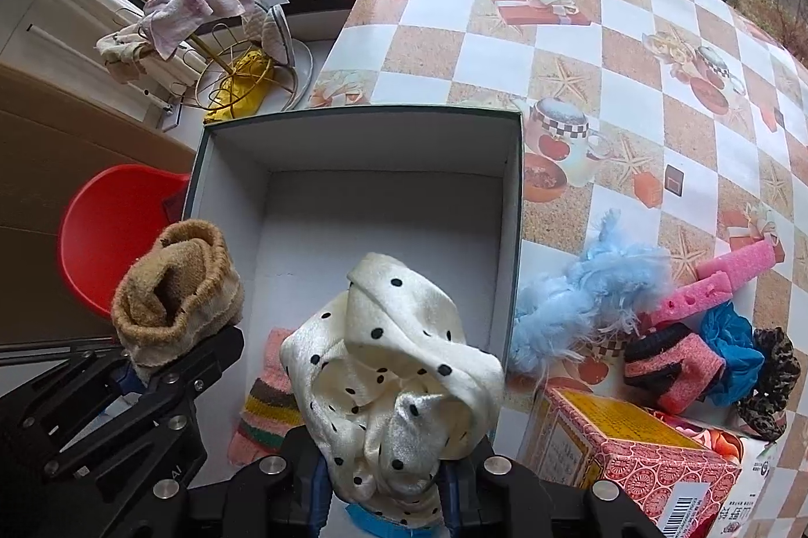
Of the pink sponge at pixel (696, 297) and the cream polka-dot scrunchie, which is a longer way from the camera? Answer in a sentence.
The pink sponge is deeper.
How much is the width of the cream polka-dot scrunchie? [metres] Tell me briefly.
About 0.053 m.
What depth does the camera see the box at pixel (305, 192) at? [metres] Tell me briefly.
Close to 0.285 m.
